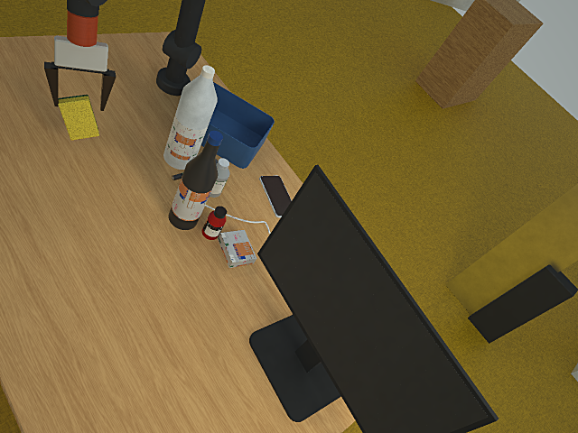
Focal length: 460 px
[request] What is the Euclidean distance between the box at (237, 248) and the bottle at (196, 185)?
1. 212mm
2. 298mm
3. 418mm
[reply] 1.
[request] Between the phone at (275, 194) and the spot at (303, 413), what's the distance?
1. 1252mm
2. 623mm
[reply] 2.
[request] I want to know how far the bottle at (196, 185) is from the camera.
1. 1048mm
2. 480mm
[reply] 1.
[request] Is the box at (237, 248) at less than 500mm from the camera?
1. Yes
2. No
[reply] 2.
